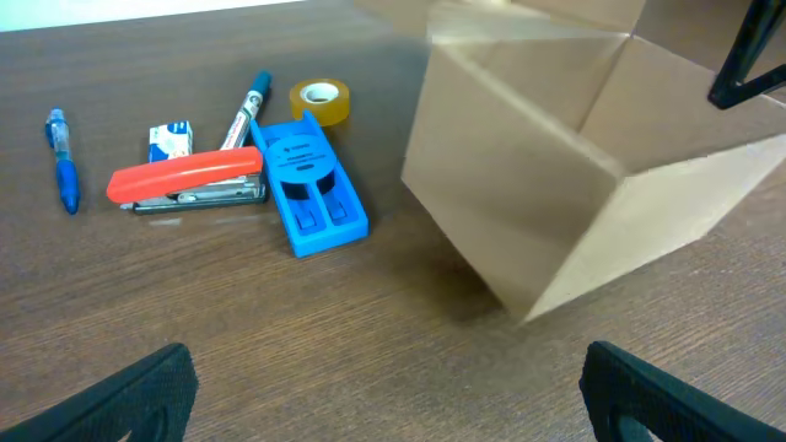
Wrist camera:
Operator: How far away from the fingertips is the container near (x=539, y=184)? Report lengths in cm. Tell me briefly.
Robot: The distance separating the container near (x=539, y=184) from the fingertips is 11.9 cm.
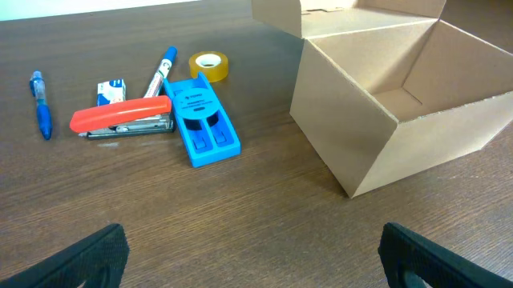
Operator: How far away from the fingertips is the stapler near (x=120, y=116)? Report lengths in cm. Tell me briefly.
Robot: The distance separating the stapler near (x=120, y=116) from the fingertips is 23.3 cm.
